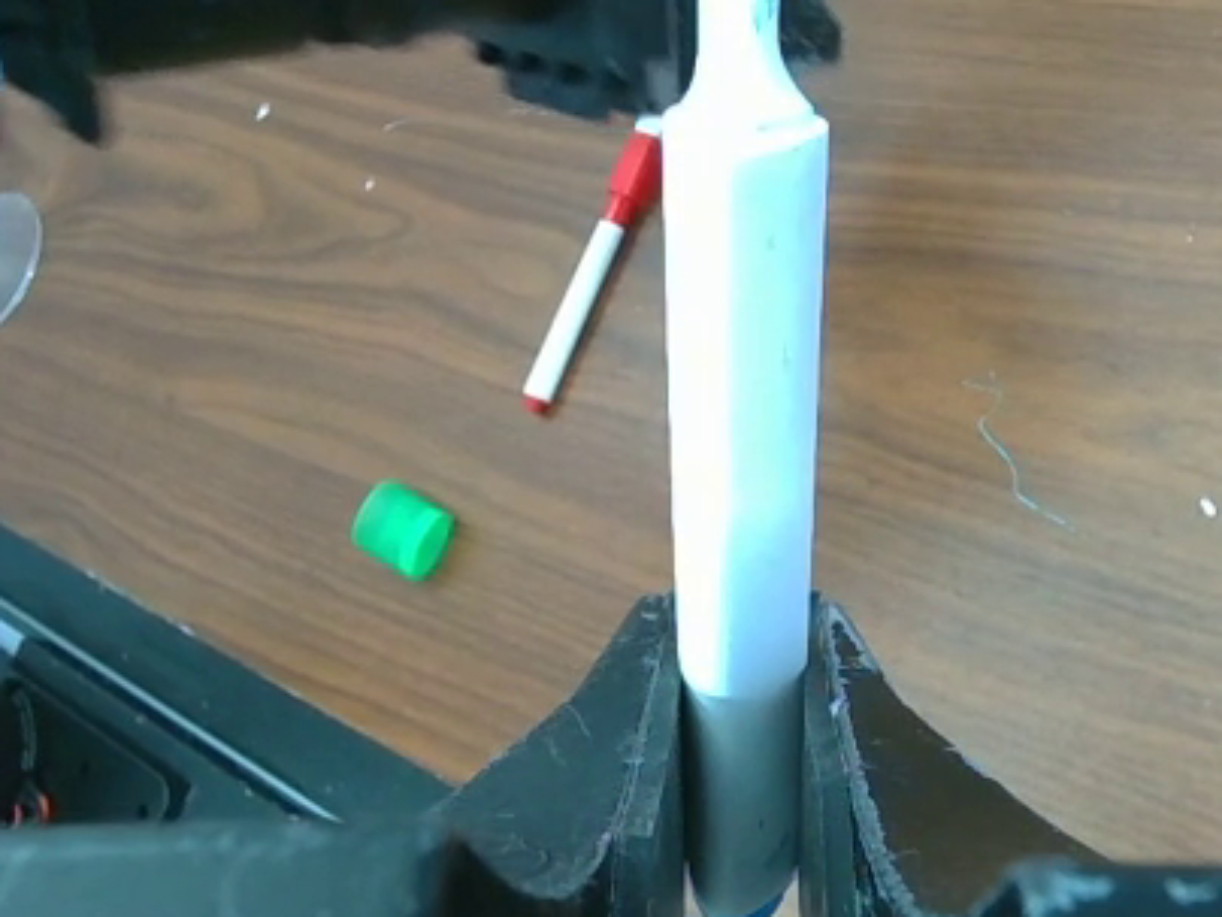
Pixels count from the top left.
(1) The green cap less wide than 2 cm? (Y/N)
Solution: N.
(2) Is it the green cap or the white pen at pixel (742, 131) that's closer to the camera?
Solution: The nearer one is the white pen.
